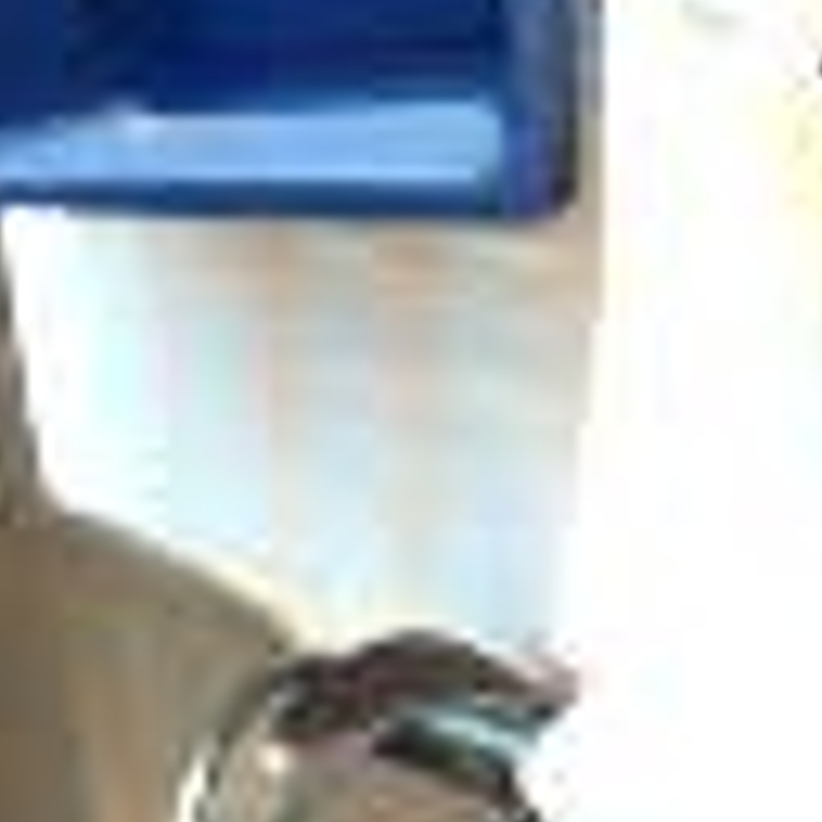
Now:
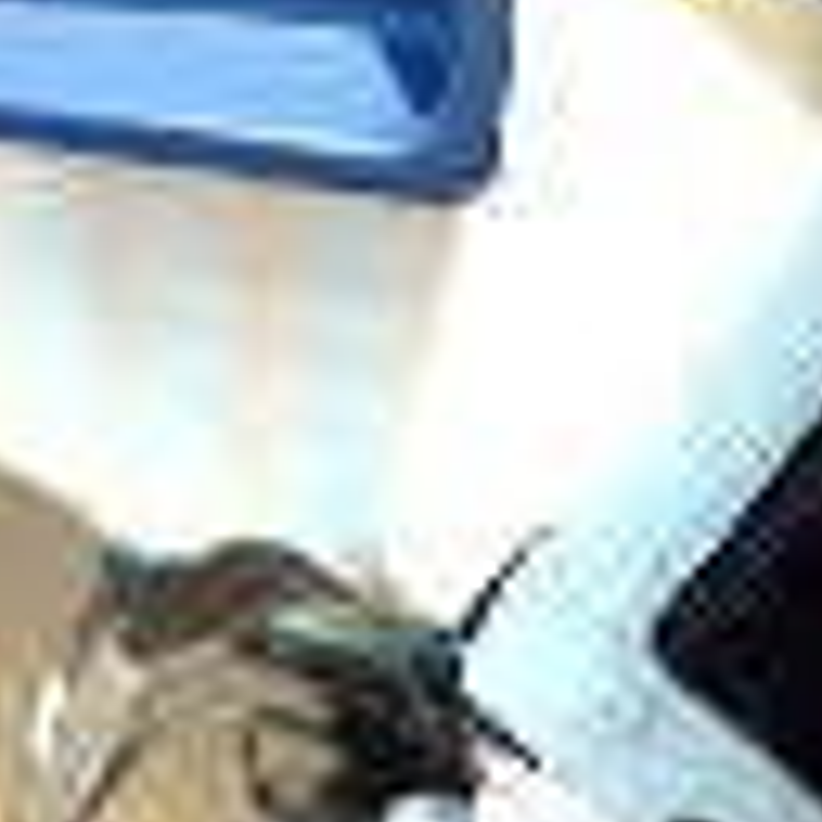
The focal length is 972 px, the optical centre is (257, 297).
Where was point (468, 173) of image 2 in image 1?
[553, 189]
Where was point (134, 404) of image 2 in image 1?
[314, 498]
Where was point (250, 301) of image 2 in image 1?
[414, 385]
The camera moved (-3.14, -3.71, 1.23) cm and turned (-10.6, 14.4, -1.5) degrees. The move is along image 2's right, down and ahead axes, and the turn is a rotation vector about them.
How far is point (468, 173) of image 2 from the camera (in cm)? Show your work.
Same point in image 1: (553, 189)
Lens distortion: small
With the camera's turn undone = (553, 189) rotated by (10.6, -14.4, 1.5) degrees = (310, 14)
Shift in y = 14 − 173 = -159 px
Pixels from centre = 14 − 297 = -283 px
Depth = (focal length × move down − pixels from centre × move ahead) / shift = (972 × (-3.71) − (-283) × 1.23) / (-159) = (-3606.12 − (-348.09)) / (-159) = -3258.03 / (-159) = 20.5 cm
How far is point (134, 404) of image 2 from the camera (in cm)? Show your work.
Same point in image 1: (314, 498)
Lens distortion: small
With the camera's turn undone = (314, 498) rotated by (10.6, -14.4, 1.5) degrees = (65, 315)
Shift in y = 315 − 404 = -89 px
Pixels from centre = 315 − 297 = 18 px
Depth = (focal length × move down − pixels from centre × move ahead) / shift = (972 × (-3.71) − 18 × 1.23) / (-89) = (-3606.12 − 22.14) / (-89) = -3628.26 / (-89) = 40.8 cm
